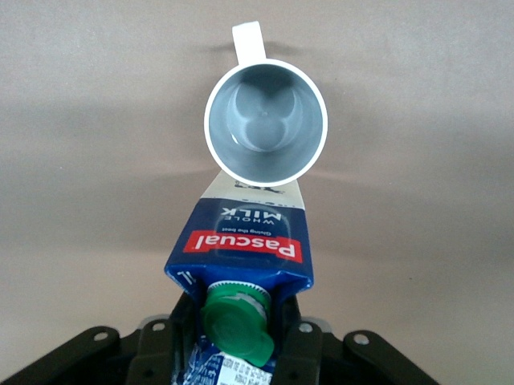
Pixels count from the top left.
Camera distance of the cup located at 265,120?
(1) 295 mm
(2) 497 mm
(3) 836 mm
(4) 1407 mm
1
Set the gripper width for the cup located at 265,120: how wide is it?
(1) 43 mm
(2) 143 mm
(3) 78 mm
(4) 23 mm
3
